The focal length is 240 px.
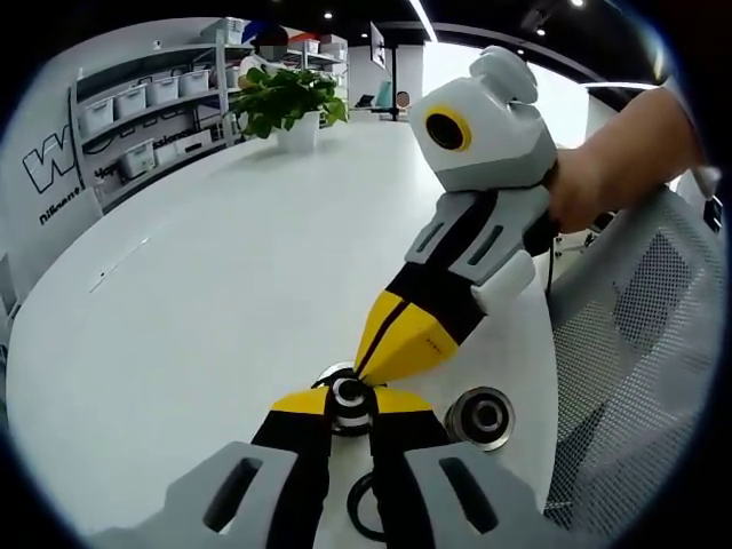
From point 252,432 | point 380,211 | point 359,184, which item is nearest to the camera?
point 252,432

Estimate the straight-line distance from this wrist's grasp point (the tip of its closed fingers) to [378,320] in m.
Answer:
0.038

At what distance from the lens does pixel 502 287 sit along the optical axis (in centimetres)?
9.0

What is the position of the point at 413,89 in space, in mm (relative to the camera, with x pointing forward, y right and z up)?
(3992, 1092, 4089)

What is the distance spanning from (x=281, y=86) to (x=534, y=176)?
0.715 meters

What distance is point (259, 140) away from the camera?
39.40 inches

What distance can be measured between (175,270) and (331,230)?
0.205 meters

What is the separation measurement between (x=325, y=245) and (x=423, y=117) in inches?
7.08

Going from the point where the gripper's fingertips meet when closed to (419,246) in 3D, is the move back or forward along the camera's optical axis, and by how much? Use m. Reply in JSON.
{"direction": "forward", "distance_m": 0.030}

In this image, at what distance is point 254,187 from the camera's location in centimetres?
42.9

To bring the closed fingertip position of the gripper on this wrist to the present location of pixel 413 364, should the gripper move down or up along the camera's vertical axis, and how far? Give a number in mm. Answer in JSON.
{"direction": "up", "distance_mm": 19}

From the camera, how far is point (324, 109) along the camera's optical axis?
604 millimetres

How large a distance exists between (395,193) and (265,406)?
0.350 metres

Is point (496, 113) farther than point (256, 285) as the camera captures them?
No

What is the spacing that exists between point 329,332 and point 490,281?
12.2 cm

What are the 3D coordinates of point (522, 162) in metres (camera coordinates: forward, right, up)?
(0.086, 0.074, 0.054)

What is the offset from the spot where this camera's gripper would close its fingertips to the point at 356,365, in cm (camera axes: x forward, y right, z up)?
(0.8, -0.7, 1.2)

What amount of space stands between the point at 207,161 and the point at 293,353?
38.35 inches

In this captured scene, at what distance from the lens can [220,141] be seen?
174.8 cm

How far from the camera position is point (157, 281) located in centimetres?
21.6

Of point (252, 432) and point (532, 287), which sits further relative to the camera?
point (532, 287)

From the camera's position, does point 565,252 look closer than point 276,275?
No

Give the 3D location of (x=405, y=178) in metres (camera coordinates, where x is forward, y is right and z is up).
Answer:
(0.437, 0.082, 0.193)

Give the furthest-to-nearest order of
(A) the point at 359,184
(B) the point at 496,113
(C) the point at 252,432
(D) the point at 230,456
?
(A) the point at 359,184
(C) the point at 252,432
(B) the point at 496,113
(D) the point at 230,456

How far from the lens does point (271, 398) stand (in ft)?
0.444

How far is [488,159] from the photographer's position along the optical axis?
0.099m

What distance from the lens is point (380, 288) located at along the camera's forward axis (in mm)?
213
